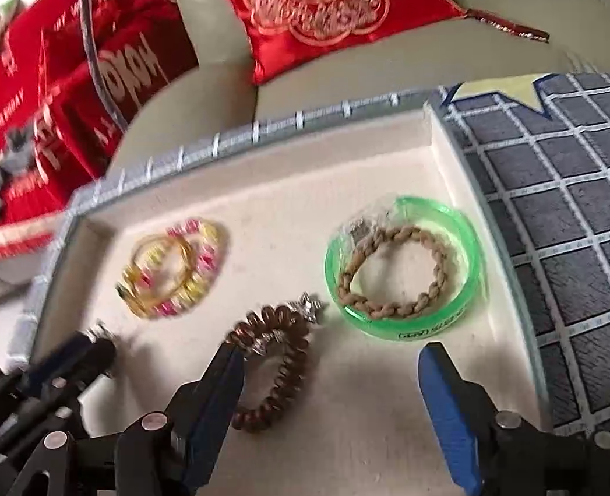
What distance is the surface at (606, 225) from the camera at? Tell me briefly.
Its depth is about 14.5 centimeters.
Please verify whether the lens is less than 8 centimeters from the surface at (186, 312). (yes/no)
No
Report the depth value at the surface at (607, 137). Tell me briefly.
It's roughly 17.5 centimeters from the lens.
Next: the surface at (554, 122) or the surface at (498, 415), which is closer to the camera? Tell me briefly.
The surface at (498, 415) is closer to the camera.
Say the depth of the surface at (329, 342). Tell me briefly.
Depth: 16.3 centimeters.
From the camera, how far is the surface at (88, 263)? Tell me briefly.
It's about 26.6 centimeters away.
